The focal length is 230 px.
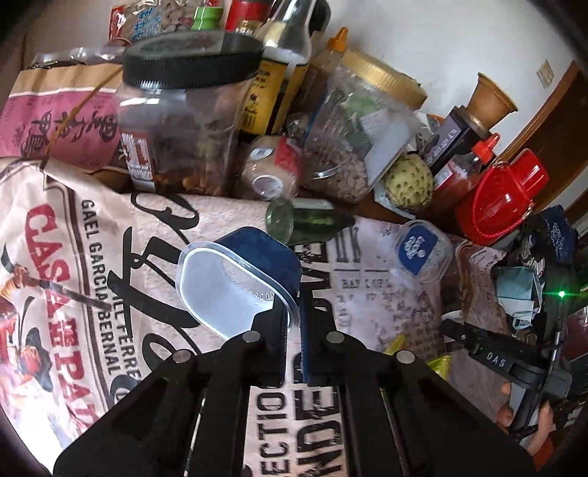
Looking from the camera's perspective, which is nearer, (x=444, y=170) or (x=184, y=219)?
(x=184, y=219)

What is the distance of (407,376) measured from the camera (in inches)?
2.07

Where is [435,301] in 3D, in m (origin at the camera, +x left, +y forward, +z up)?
(-0.173, 0.228, -0.079)

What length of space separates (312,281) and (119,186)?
0.181 meters

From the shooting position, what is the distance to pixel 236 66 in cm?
8.7

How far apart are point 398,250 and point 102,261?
28.2 centimetres

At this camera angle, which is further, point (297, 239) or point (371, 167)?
point (371, 167)

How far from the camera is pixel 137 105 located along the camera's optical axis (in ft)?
0.272

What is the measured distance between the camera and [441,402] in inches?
1.71

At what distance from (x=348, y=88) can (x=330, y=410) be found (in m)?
0.260

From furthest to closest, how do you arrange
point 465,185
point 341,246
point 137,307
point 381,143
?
1. point 465,185
2. point 341,246
3. point 381,143
4. point 137,307

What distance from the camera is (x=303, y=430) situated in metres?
0.125

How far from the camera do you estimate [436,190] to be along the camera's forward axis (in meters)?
0.285

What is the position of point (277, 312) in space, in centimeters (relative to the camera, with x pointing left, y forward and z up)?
(0.7, 9.2, -3.2)

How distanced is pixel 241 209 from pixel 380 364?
15.1 cm

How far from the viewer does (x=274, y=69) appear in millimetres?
174

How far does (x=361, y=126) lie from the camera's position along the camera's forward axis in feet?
0.555

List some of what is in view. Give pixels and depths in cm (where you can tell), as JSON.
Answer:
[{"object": "clear tub", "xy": [420, 251]}, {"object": "printed cloth", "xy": [73, 294]}, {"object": "yellow wrapper", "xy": [439, 366], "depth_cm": 15.5}, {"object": "green bottle", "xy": [305, 222], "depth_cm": 18.0}, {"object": "blue cup", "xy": [242, 279]}]
